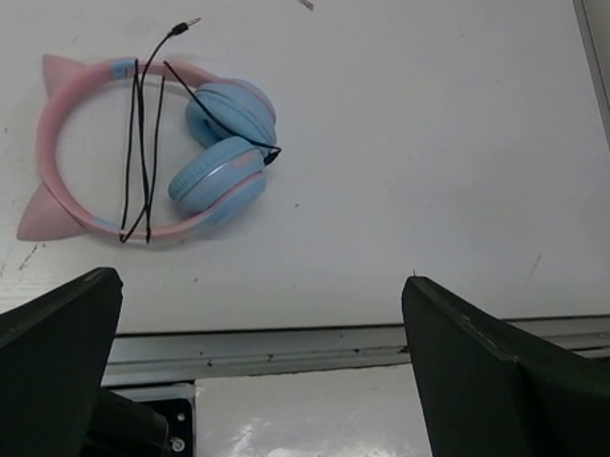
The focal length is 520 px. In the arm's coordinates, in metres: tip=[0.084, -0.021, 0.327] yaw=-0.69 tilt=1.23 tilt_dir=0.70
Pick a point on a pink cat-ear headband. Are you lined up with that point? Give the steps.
Pink cat-ear headband: at (231, 118)
Where the gripper would land, going straight down: (101, 349)
Offset right in the picture ≈ 0.080 m
Offset up in the picture ≈ 0.196 m
Picture right, in the arm's axes = (cos(yaw), sin(yaw)) = (cos(-0.69), sin(-0.69)) = (0.771, -0.637)
Picture up, in the arm's axes = (-sin(yaw), cos(yaw)) = (0.637, 0.771)
Move = offset right × picture right + offset up × picture up = 0.080 × (0.771, -0.637) + 0.196 × (0.637, 0.771) = (0.187, 0.100) m
Goal = tip + move = (0.084, -0.021) + (0.187, 0.100) = (0.271, 0.079) m
Distance to move = √(0.187² + 0.100²) = 0.212 m
Lined up (within 0.02 m)? 0.212 ≥ 0.02, so no
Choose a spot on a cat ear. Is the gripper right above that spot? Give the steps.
Cat ear: at (45, 221)
Where the gripper would land, going straight down: (101, 349)
Offset right in the picture ≈ -0.056 m
Offset up in the picture ≈ 0.102 m
Picture right, in the arm's axes = (cos(yaw), sin(yaw)) = (cos(-0.69), sin(-0.69)) = (0.771, -0.637)
Picture up, in the arm's axes = (-sin(yaw), cos(yaw)) = (0.637, 0.771)
Move = offset right × picture right + offset up × picture up = -0.056 × (0.771, -0.637) + 0.102 × (0.637, 0.771) = (0.022, 0.114) m
Goal = tip + move = (0.084, -0.021) + (0.022, 0.114) = (0.106, 0.093) m
Distance to move = √(0.022² + 0.114²) = 0.116 m
Lined up (within 0.02 m)? 0.116 ≥ 0.02, so no
